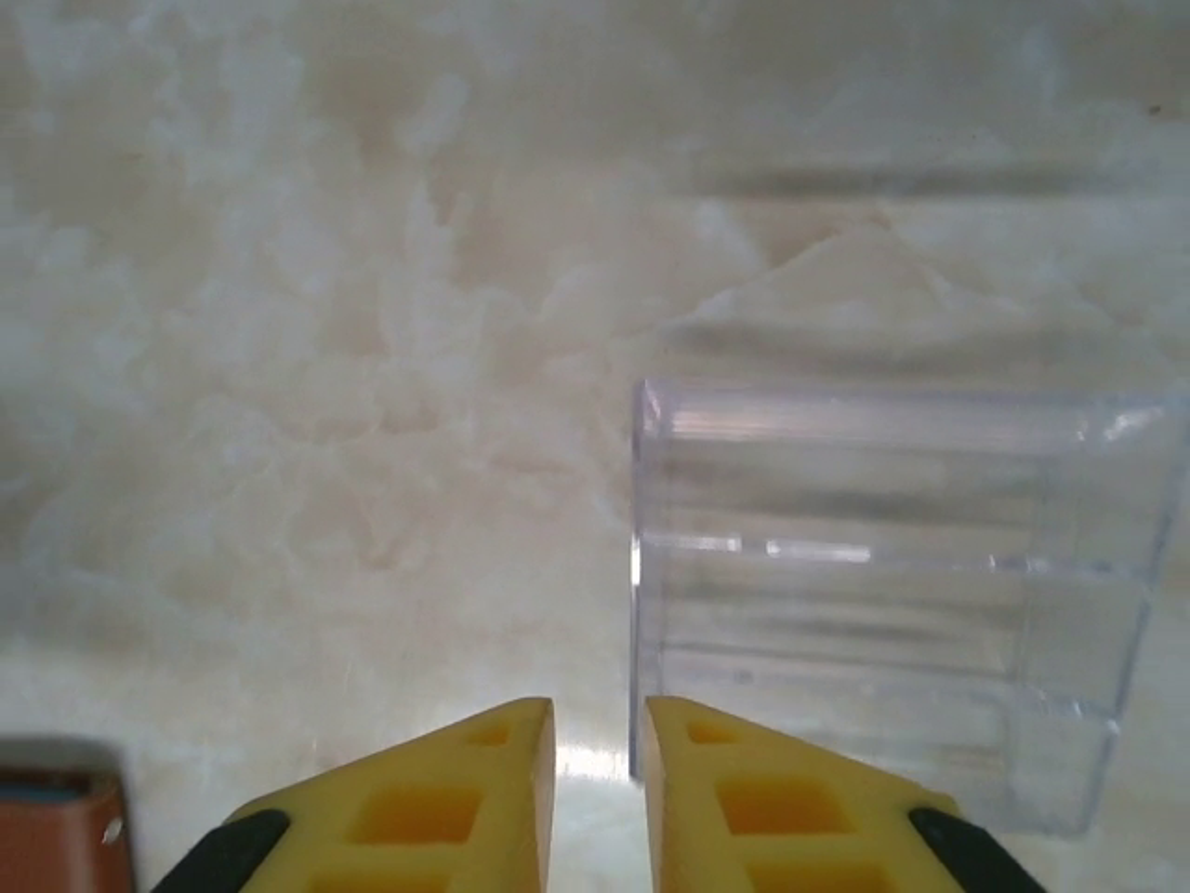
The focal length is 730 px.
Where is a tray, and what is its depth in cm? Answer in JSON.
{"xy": [893, 596], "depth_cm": 20.5}
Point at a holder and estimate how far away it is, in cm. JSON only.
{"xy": [58, 838], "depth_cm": 24.6}
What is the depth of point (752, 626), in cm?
21.3
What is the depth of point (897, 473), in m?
0.20
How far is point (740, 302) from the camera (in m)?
0.20
